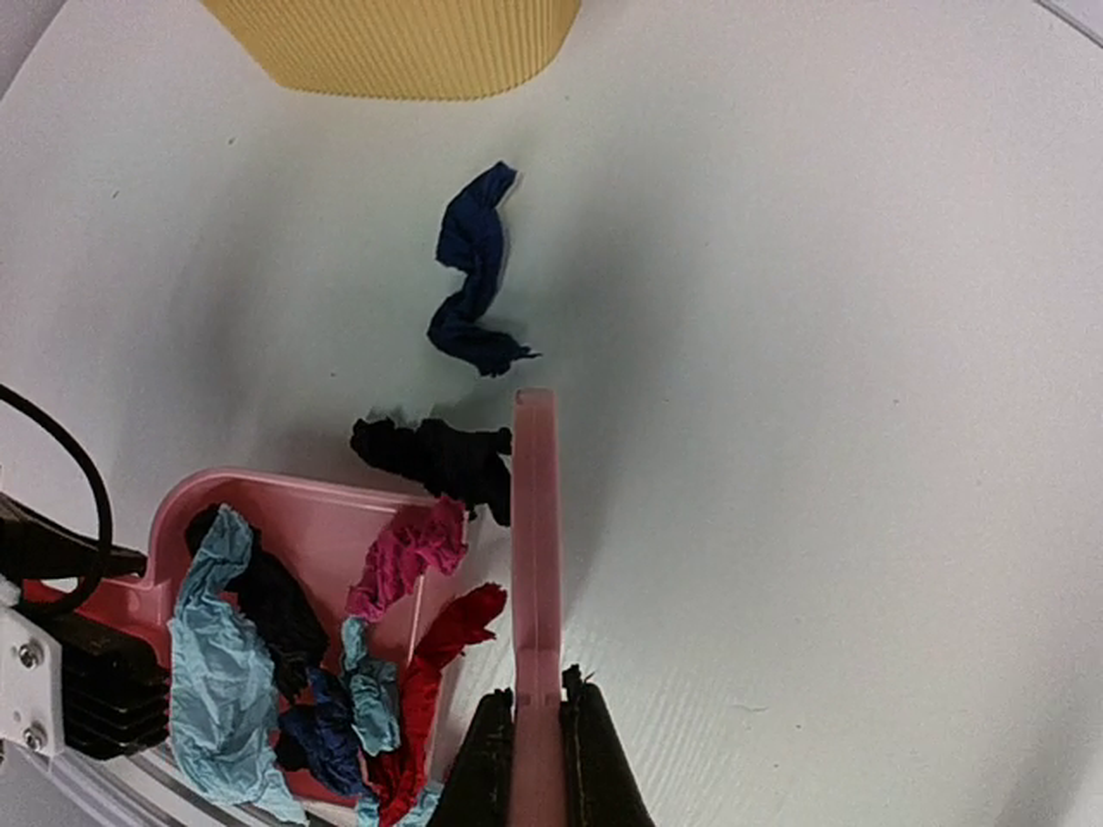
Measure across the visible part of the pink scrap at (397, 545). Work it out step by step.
Physical span ≈ 2.2 cm
Edges: (386, 528), (417, 577)
Apparent span = sqrt((417 - 386)^2 + (577 - 528)^2) = 58 px
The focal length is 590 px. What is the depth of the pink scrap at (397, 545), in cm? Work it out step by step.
Distance = focal length * physical span / apparent span = 590 * 2.2 / 58 = 22.4 cm
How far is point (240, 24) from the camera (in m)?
0.233
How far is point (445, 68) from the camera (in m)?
0.259
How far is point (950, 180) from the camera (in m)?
0.268
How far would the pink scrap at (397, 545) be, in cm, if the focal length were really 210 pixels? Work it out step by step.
Distance = focal length * physical span / apparent span = 210 * 2.2 / 58 = 8.0 cm
